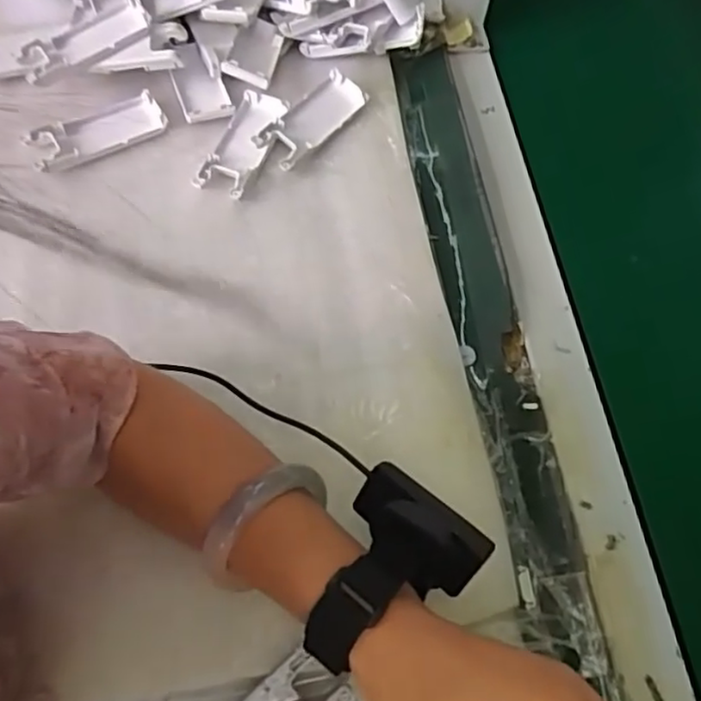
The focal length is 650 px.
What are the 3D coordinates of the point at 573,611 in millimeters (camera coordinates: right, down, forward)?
(129, 150, 378)

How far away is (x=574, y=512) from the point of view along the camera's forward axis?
407 mm

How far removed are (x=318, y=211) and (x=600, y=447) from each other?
0.26 meters

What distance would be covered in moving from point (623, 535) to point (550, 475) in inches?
2.14

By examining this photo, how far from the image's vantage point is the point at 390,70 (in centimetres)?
56.7

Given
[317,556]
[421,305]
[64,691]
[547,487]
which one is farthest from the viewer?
[421,305]

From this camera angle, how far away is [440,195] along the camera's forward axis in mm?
517

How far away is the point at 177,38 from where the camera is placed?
0.52 m

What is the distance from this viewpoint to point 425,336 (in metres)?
0.45

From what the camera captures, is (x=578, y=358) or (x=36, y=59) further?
(x=36, y=59)

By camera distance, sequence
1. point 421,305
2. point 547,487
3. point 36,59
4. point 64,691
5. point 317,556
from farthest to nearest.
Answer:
point 36,59 → point 421,305 → point 547,487 → point 64,691 → point 317,556

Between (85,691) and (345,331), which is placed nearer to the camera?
(85,691)

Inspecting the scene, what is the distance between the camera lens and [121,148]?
50.3cm

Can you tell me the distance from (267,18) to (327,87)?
81mm

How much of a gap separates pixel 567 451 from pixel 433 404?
0.302 feet

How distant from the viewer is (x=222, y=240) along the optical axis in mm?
488

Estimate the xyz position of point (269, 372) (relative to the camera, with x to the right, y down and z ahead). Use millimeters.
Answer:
(-54, 14, 431)

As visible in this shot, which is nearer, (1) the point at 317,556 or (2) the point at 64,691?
(1) the point at 317,556

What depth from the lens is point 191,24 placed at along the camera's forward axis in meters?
0.54

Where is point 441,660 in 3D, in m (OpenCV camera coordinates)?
(0.036, 0.123, 0.258)

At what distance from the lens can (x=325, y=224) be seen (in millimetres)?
494

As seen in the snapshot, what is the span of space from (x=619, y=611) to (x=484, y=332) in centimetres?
19.1

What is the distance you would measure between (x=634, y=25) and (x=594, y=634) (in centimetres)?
79.5
